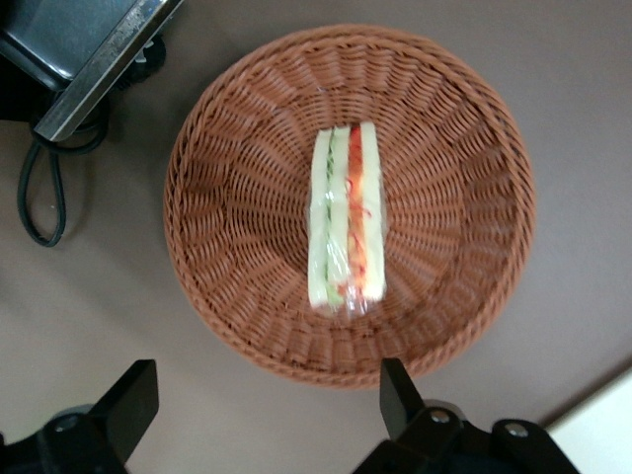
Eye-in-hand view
Compare the depth of the spot at pixel (x=226, y=407) and the basket at (x=237, y=326). Which is farther? Answer: spot at pixel (x=226, y=407)
Tell me the distance between the basket at (x=237, y=326) and the sandwich at (x=345, y=222). [m] Leave out the unit. Answer: 0.152
The spot at pixel (x=222, y=275) from the spot at pixel (x=503, y=188), distance? [m] Leave out the unit. Answer: 0.249
